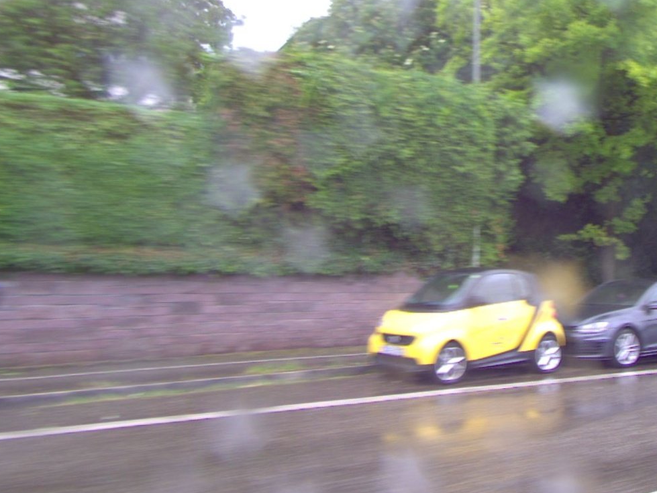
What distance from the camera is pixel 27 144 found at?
992 cm

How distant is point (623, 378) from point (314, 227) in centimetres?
601

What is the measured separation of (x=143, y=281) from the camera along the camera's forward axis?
10.9m

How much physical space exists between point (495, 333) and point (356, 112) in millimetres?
4662

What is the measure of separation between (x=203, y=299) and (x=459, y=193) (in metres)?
5.20

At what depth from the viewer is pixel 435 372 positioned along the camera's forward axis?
8740 millimetres

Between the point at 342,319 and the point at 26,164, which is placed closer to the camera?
the point at 26,164

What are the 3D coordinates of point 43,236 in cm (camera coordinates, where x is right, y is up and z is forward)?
(-390, 12, 1025)

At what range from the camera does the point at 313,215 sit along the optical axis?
469 inches

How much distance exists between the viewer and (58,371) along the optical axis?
28.7ft

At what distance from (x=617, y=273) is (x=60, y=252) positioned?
16824 millimetres

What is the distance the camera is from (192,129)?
11206 millimetres

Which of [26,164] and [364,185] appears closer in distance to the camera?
[26,164]

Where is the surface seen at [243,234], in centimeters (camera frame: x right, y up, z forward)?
(-137, 18, 1158)

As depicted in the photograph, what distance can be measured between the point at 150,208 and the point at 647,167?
1676 centimetres

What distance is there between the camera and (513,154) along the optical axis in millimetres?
13741

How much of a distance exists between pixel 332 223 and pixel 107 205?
388cm

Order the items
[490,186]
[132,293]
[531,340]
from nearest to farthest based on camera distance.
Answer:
1. [531,340]
2. [132,293]
3. [490,186]

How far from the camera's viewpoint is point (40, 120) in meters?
10.1

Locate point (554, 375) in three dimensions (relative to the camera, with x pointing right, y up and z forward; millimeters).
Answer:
(3042, -1685, 8528)

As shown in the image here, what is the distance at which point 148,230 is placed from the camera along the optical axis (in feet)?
35.7

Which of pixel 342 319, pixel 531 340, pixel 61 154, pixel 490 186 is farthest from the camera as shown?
pixel 490 186
